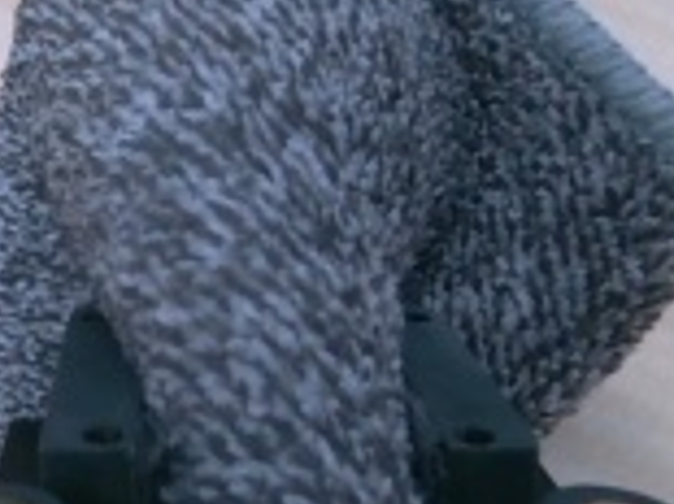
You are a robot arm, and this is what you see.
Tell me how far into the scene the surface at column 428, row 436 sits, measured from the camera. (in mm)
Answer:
77 millimeters
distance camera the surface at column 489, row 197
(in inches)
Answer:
4.0 inches
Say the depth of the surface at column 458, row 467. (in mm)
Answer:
74 millimeters
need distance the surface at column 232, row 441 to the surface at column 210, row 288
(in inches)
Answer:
0.5 inches
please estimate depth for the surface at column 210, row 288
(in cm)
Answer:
7.4 centimeters
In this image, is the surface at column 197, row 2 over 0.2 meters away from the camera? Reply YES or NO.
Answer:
NO
